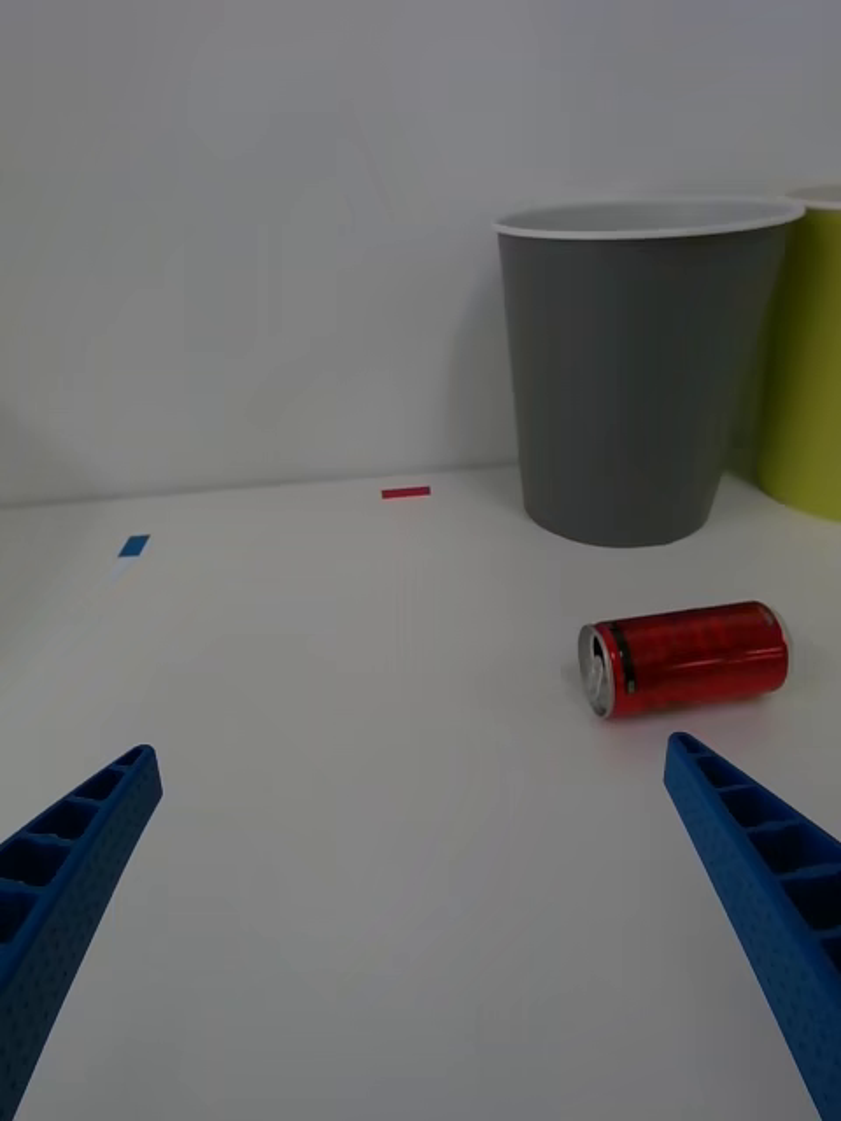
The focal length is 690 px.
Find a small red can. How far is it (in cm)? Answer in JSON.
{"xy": [684, 655], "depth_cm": 35.9}
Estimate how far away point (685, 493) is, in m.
0.511
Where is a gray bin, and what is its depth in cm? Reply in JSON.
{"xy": [633, 366], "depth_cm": 44.9}
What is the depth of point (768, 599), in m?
0.466
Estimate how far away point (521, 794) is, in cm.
34.1
